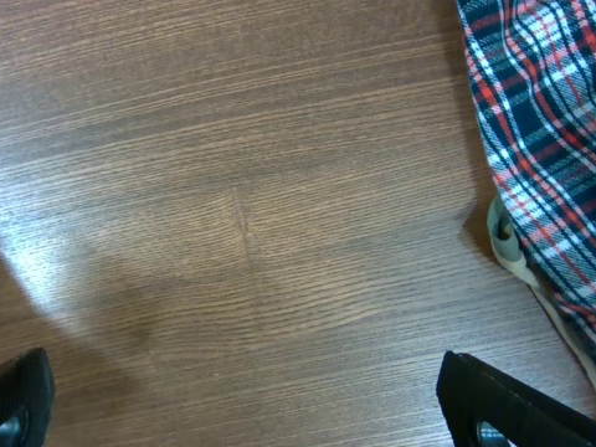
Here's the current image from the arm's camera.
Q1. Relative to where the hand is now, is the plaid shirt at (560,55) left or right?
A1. Right.

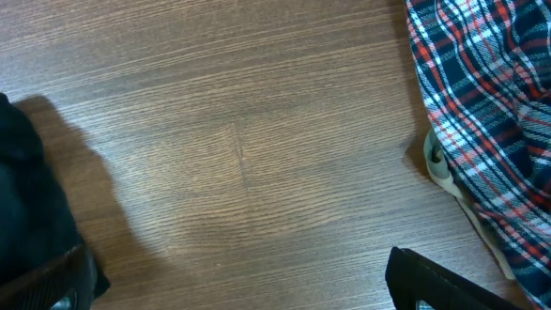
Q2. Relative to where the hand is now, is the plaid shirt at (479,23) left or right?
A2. Right.

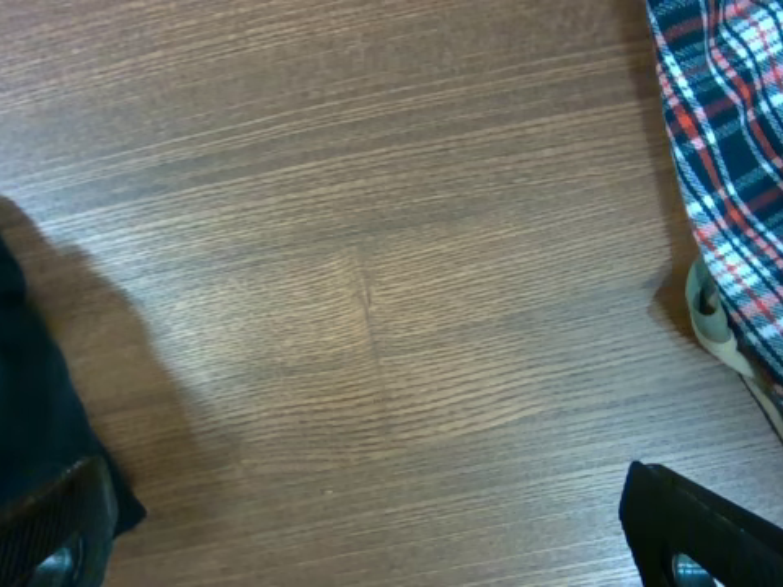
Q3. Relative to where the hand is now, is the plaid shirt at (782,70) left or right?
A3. Right.

